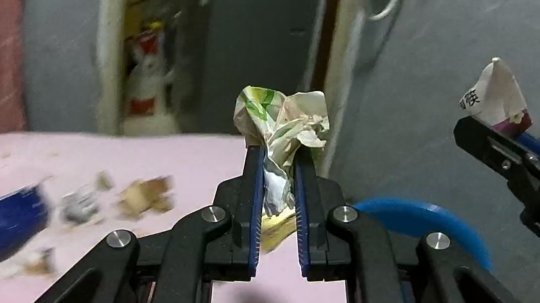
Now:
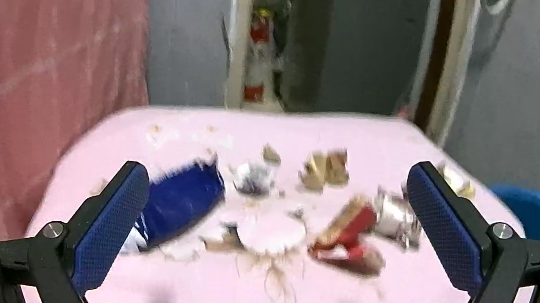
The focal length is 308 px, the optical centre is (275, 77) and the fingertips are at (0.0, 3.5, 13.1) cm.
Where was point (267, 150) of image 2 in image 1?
[103, 175]
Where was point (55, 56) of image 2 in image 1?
out of view
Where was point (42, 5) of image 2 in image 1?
out of view
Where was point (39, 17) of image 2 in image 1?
out of view
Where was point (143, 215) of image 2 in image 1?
out of view
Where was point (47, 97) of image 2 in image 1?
out of view
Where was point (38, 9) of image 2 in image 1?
out of view
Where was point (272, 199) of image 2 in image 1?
[91, 225]
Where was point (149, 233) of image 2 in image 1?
out of view
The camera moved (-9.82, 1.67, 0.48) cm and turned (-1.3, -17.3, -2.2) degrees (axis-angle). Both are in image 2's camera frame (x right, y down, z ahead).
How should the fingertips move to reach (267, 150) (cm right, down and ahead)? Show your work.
In image 1: (103, 175)
Lens distortion: too large to triangulate
Depth by eye ~ 34.7 cm
Right of the camera ~ -1.0 cm
Down from the camera ~ 8.4 cm
From the fingertips = (right, down, depth) - fingertips = (-1.0, 8.4, 34.7) - (0.0, 3.5, 13.1) = (-1.0, 4.9, 21.6) cm
Between the fingers? no
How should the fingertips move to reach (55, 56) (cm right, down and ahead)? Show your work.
In image 1: out of view, so can't triangulate
Depth by eye ~ 26.0 cm
Right of the camera ~ -22.9 cm
Down from the camera ~ -2.2 cm
From the fingertips = (right, down, depth) - fingertips = (-22.9, -2.2, 26.0) - (0.0, 3.5, 13.1) = (-22.9, -5.7, 12.9) cm
Between the fingers? no
